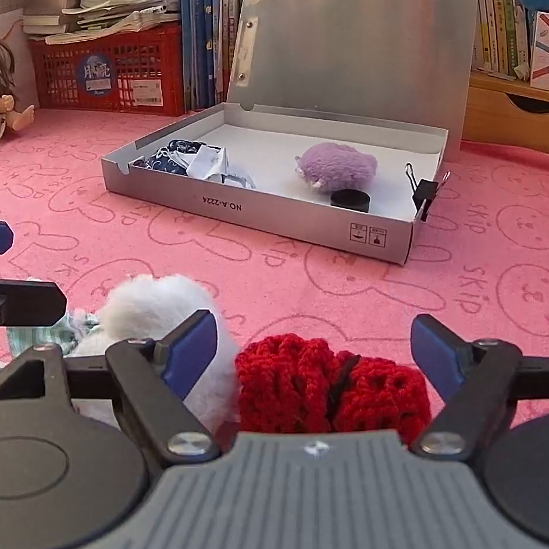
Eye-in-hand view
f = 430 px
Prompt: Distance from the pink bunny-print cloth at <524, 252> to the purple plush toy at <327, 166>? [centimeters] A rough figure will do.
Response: Approx. 18 centimeters

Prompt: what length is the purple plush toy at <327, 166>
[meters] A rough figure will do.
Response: Approx. 0.07 meters

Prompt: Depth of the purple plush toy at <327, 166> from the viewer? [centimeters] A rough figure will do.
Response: Approx. 37 centimeters

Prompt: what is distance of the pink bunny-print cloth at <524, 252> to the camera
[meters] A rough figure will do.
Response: Approx. 0.32 meters

